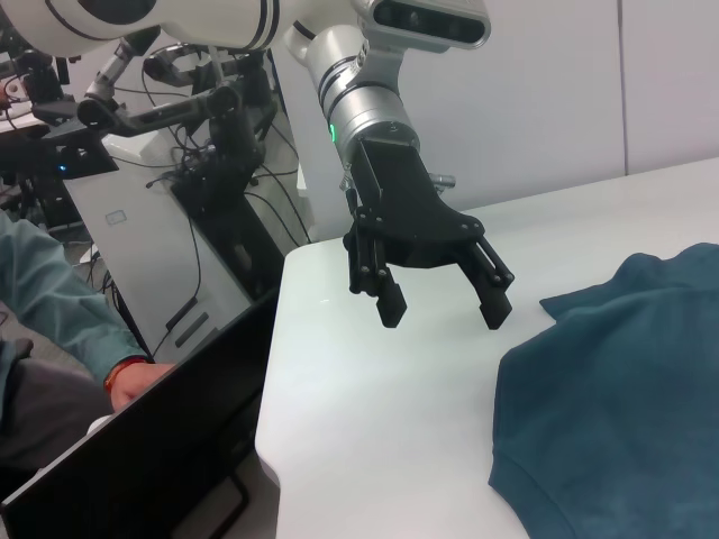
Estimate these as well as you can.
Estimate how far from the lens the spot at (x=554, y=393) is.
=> 0.479 metres
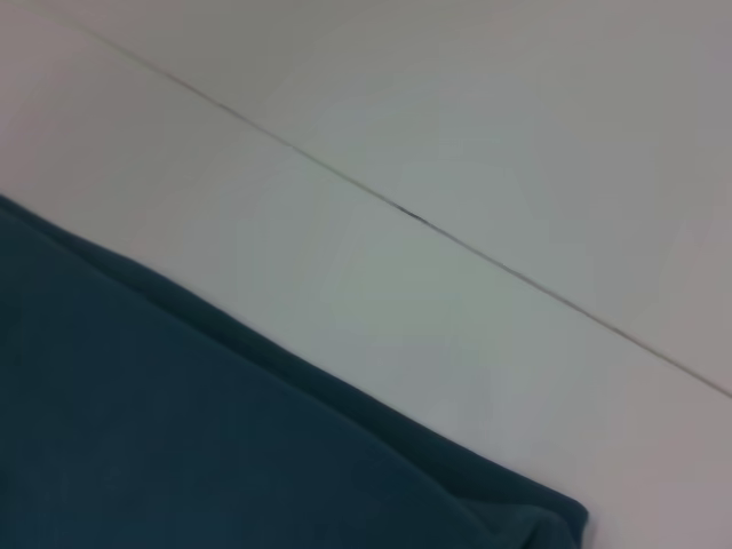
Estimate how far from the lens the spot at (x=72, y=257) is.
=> 0.289 metres
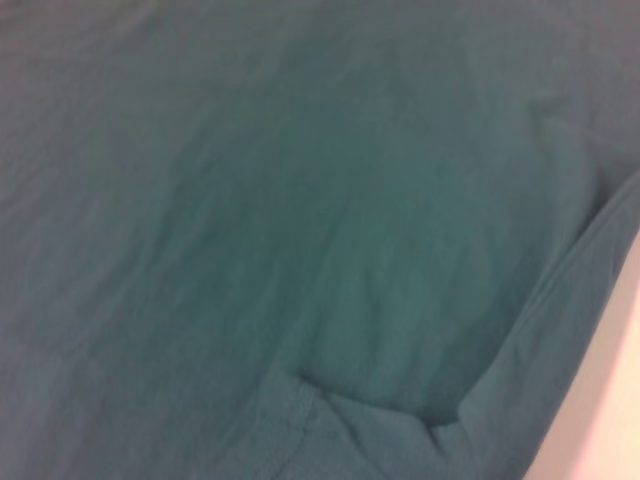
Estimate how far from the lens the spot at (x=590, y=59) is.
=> 0.366 metres
